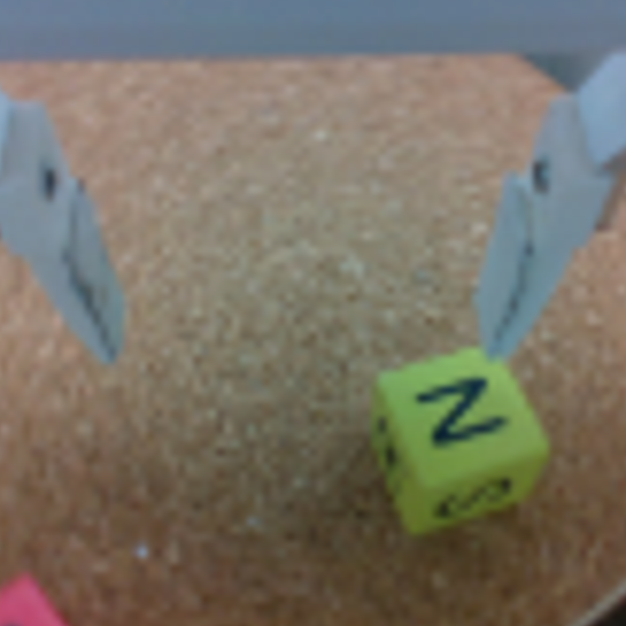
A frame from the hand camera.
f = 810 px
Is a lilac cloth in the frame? No.
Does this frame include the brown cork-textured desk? Yes.
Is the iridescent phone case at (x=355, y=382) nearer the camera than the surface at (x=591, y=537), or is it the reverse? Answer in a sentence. I don't see an iridescent phone case.
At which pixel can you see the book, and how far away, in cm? There isn't a book in this view.
